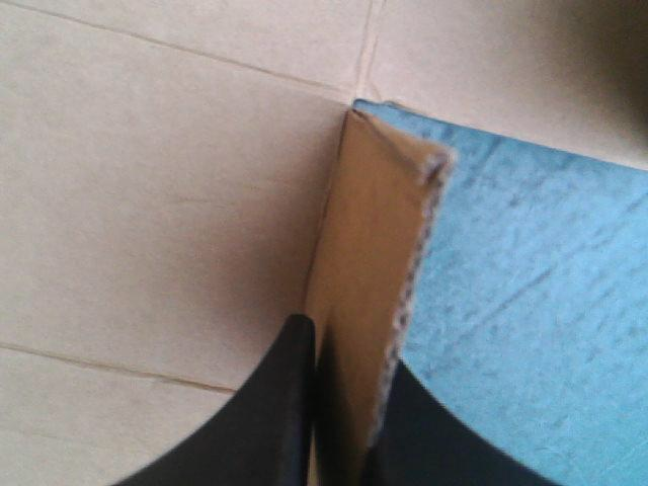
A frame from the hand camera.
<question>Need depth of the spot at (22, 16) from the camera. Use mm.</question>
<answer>136</answer>
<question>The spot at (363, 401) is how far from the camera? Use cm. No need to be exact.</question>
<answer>8</answer>
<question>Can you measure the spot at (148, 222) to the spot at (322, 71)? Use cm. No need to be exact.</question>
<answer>7</answer>
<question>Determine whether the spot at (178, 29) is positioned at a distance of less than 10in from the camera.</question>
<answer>Yep</answer>
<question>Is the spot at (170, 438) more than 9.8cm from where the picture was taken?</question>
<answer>Yep</answer>
